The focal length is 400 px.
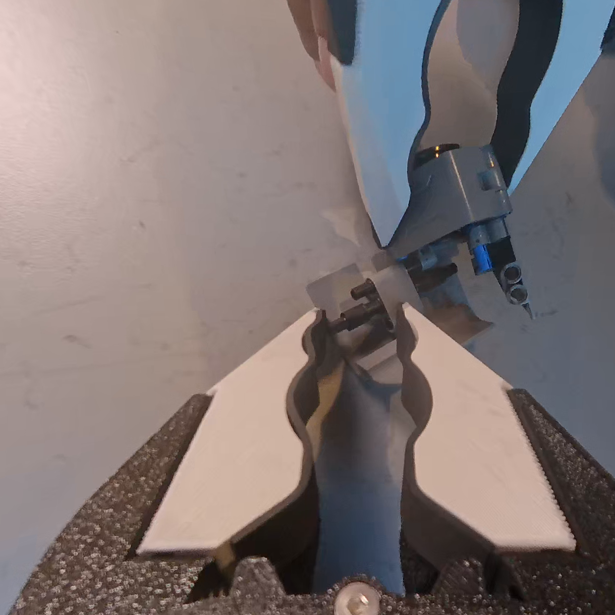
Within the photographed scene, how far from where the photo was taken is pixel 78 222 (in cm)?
15.3

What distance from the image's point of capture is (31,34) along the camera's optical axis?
0.567 feet

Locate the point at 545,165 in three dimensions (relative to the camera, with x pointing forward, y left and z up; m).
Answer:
(0.208, -0.131, 0.076)

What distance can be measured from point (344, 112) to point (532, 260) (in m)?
0.125

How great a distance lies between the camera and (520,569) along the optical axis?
52 mm

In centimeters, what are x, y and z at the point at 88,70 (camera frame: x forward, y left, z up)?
(17.2, 7.6, 8.4)

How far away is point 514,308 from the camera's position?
0.579 feet

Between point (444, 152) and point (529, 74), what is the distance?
0.105 feet

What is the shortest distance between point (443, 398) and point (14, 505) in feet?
0.410

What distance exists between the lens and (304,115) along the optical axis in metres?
0.186

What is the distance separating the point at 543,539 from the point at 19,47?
217 millimetres

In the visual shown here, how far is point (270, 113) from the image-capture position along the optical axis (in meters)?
0.183

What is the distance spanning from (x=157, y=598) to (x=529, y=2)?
0.539 feet

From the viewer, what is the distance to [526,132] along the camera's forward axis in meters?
0.128

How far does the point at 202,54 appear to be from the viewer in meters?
0.185

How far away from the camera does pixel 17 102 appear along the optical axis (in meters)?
0.163

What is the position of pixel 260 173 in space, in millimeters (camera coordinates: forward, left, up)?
(173, 16, 52)
